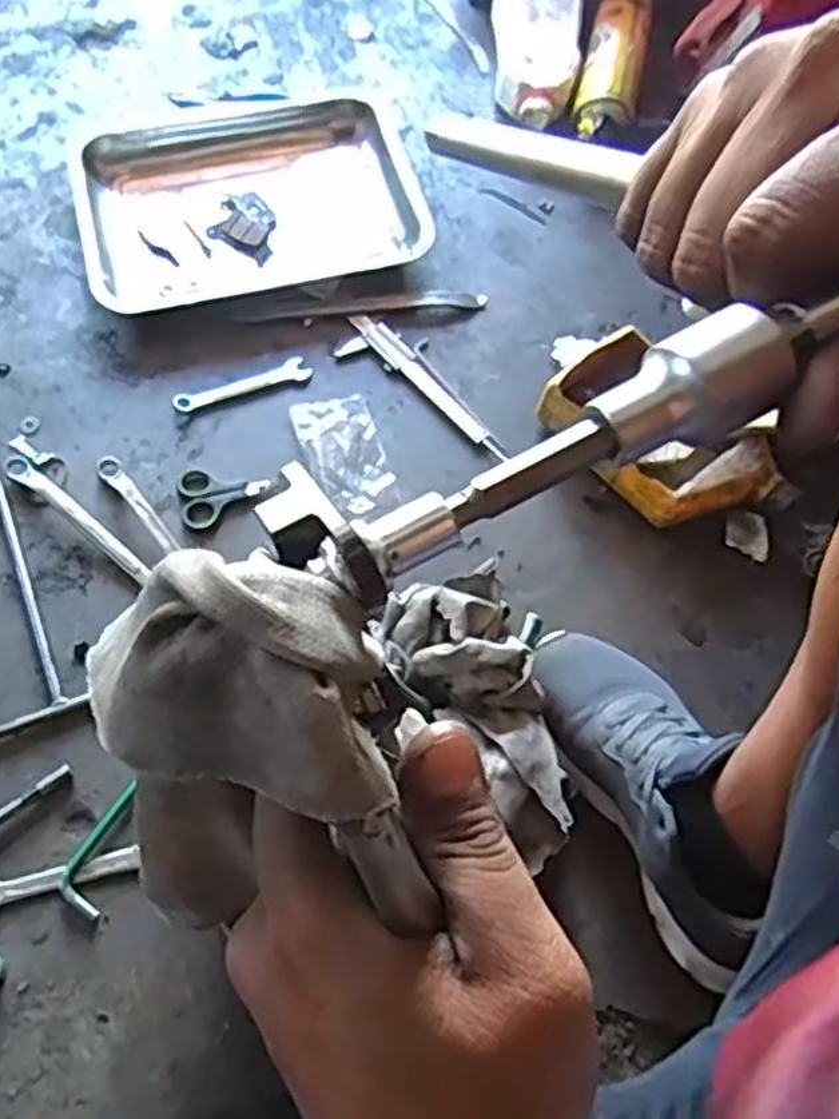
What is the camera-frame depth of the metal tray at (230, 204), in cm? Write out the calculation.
Opposite edges: (78, 234), (413, 170)
Actual size across the line of sight ≈ 36.9 cm
Size in pixels = √((413 - 78)² + (234 - 170)²) = 341 px
Focal length ≈ 890 px
Depth = focal length × actual size / size in pixels = 890 × 36.9 / 341 = 96.3 cm
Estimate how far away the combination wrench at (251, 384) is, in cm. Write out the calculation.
Opposite edges: (171, 403), (311, 368)
Actual size across the line of sight ≈ 14.0 cm
Size in pixels = √((311 - 171)² + (403 - 368)²) = 144 px
Depth = focal length × actual size / size in pixels = 890 × 14.0 / 144 = 86.5 cm
